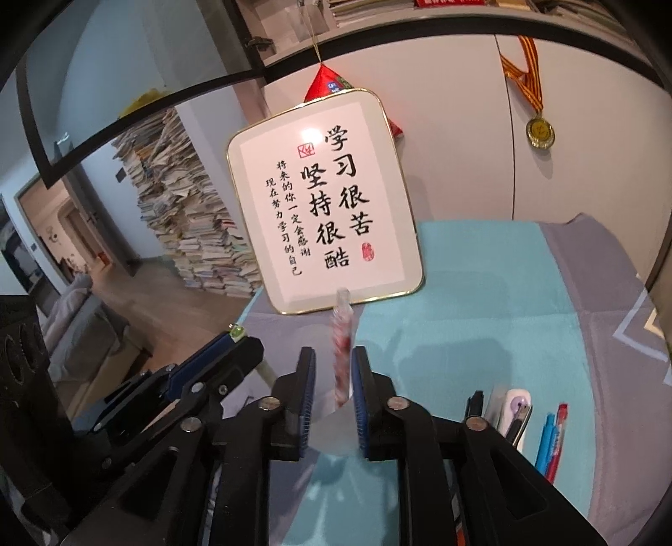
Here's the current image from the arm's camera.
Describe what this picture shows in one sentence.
Black robot grippers reach over a table with a teal and grey-purple cloth, where a framed sign with Chinese writing stands near some pens, with white cabinets, a hanging medal and a tall stack of papers behind.
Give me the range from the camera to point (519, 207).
43.8 cm
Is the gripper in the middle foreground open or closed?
Partly open, with a narrow gap
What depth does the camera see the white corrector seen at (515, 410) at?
14.7 cm
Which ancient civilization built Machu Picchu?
The Inca
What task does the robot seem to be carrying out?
It seems to be handling a slim, pen-like object at a desk with stationery on it.
